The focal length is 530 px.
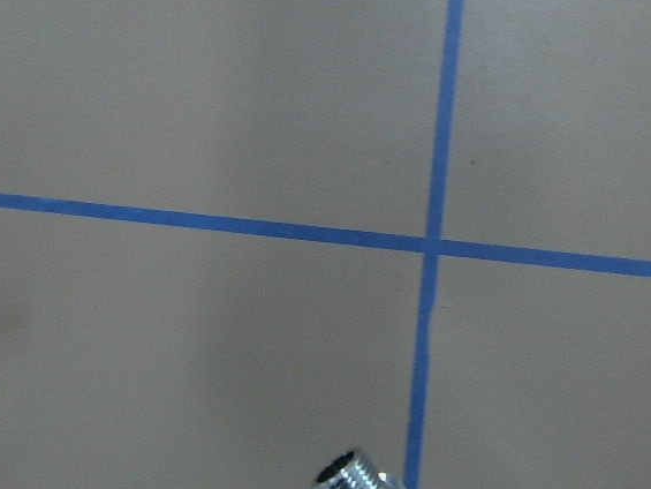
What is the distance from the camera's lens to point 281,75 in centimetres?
36.8

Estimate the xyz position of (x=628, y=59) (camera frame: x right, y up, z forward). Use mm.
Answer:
(195, 119, 337)

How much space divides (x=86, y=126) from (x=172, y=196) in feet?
0.27

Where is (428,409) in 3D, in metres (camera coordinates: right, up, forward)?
(0.068, -0.109, 0.349)

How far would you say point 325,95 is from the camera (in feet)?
1.19

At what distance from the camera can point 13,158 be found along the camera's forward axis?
0.39 m

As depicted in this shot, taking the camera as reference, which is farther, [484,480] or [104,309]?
[104,309]

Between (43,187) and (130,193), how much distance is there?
0.220 feet

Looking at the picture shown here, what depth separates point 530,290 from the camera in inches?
13.45

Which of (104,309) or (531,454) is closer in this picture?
(531,454)

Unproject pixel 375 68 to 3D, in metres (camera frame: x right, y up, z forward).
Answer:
(0.034, 0.119, 0.360)

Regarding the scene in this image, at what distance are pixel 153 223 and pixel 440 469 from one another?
0.26 metres

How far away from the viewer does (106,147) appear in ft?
1.26

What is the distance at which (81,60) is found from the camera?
1.272ft

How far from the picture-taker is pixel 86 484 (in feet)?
1.24

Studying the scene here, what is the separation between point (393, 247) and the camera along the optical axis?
1.164 ft

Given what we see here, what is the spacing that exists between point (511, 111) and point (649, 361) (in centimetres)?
18.3

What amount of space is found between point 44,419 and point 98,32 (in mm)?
279

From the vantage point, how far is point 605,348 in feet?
1.10

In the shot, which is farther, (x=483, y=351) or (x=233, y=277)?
(x=233, y=277)

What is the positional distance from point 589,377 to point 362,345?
0.482 ft
